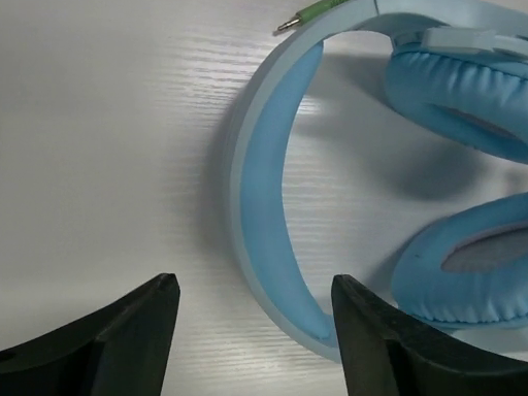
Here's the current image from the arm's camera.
The headphones at pixel (x=485, y=74) is positioned to the gripper's right.
The remaining forward travel before the fingers are even with the headphones at pixel (x=485, y=74) is 84 mm.
The separation between the fingertips and the padded cup at pixel (x=512, y=294) measures 120 mm.
